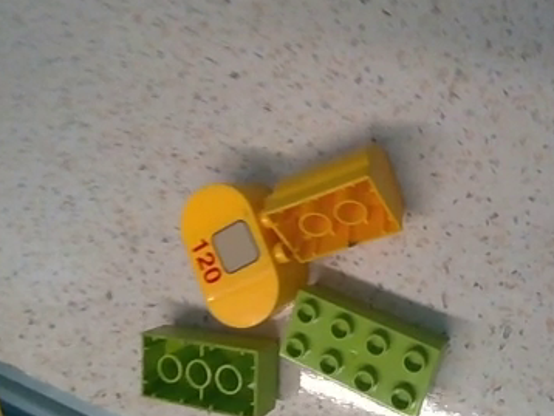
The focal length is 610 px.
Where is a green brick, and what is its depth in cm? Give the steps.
Location: (353, 344)
Opposite edges: (292, 321), (432, 378)
Size in the image = sqrt((432 - 292)^2 + (378 - 321)^2) = 151 px
Actual size: about 6.2 cm
Depth = focal length * actual size / size in the image = 610 * 6.2 / 151 = 25.0 cm
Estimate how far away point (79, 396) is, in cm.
33.8
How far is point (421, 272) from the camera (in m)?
0.254
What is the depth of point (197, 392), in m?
0.285
